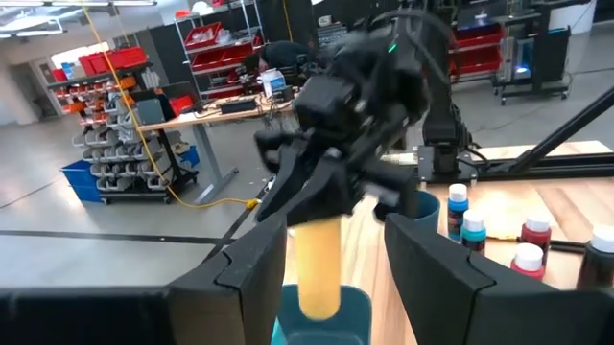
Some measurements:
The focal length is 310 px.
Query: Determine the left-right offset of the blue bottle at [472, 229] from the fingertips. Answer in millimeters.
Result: Just about 223 mm to the right.
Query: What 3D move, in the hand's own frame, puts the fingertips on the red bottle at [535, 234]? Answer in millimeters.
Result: The hand-frame displacement from the fingertips to the red bottle at [535, 234] is 297 mm to the right, 163 mm down and 271 mm forward.
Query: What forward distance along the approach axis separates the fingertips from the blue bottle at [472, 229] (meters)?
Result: Around 0.295 m forward.
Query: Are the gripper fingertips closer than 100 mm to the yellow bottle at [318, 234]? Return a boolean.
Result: False
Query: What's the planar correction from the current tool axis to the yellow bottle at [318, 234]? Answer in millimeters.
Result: It's 2 mm to the left and 103 mm down.
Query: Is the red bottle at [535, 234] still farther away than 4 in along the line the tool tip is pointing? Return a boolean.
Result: True
